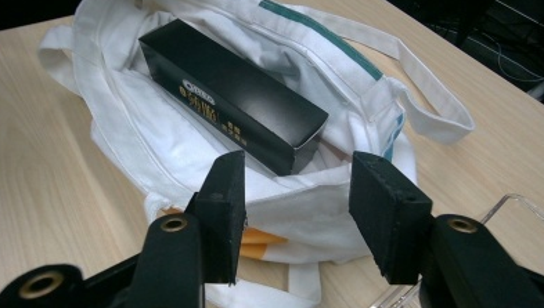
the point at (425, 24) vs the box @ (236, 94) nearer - The box @ (236, 94)
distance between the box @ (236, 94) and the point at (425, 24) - 176.2 cm
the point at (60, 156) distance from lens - 26.0 cm
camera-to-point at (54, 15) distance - 43.2 cm
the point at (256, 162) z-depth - 27.4 cm
